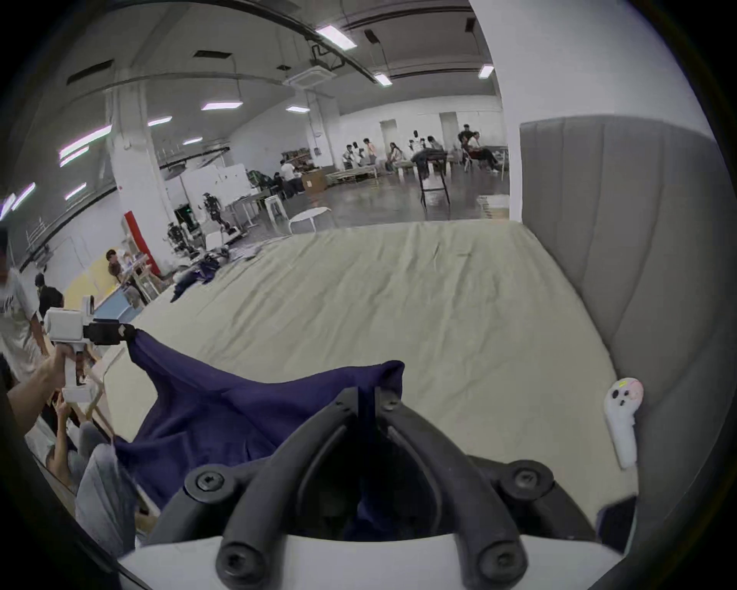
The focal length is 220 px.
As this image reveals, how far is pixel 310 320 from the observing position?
47.0cm

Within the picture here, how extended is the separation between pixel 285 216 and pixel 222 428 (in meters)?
4.794

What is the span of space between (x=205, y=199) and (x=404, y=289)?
4579 millimetres

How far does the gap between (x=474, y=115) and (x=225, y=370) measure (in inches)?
366.92

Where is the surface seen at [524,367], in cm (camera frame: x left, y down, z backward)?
(-24.1, 11.0, -26.9)

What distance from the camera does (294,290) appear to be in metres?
0.593

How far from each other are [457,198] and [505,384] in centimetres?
337.2

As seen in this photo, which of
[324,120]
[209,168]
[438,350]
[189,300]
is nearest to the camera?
[438,350]

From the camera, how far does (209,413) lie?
9.28 inches

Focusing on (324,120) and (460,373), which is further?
(324,120)

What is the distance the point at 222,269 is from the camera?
946mm

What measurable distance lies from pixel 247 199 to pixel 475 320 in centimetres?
543.7

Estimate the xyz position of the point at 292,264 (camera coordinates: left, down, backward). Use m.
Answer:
(0.274, -0.113, -0.754)

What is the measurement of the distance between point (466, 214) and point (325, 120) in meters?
7.944

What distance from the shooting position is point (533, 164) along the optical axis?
0.477 m

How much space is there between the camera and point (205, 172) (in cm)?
389.3

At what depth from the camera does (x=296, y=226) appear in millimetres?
1630

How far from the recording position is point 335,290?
0.547 m

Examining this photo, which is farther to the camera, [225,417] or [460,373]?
[460,373]

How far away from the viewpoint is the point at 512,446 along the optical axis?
0.616 feet

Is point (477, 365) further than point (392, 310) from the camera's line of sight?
No

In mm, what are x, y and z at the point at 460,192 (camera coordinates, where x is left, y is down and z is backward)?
(-1595, -1794, -3318)

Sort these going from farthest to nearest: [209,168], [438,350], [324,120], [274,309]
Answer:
[324,120], [209,168], [274,309], [438,350]
